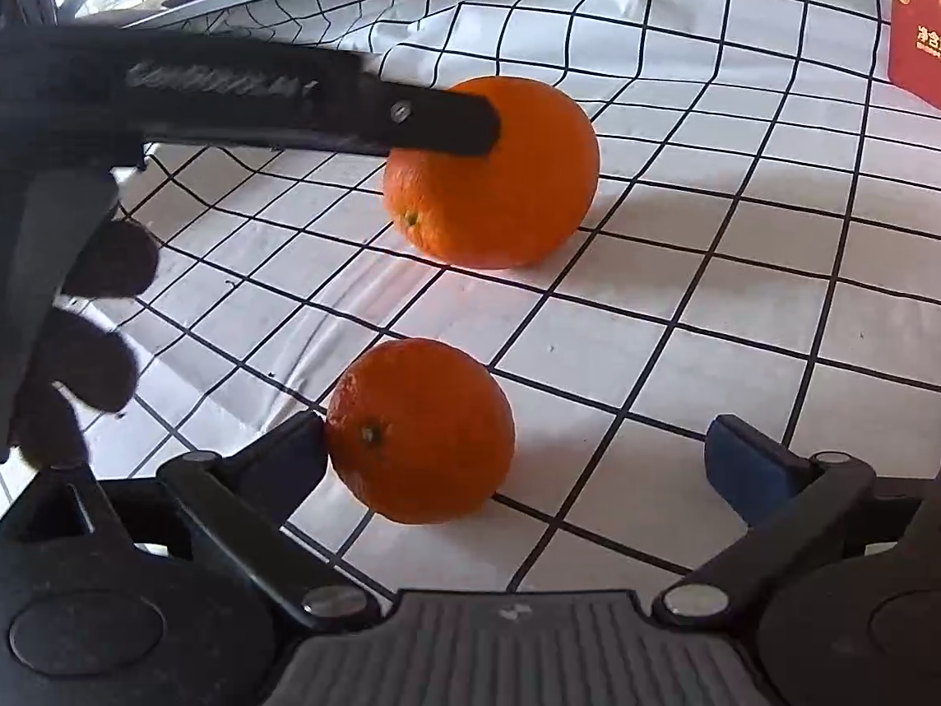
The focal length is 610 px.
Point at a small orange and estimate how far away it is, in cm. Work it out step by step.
Pixel: (419, 420)
Opposite edges: (326, 431), (513, 431)
Span in pixels = 513 - 326 = 187 px
Actual span ~ 4.0 cm
Depth = focal length * actual span / span in pixels = 610 * 4.0 / 187 = 13.0 cm
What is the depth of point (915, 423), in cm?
14.5
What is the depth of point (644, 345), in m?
0.193
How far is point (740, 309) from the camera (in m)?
0.196
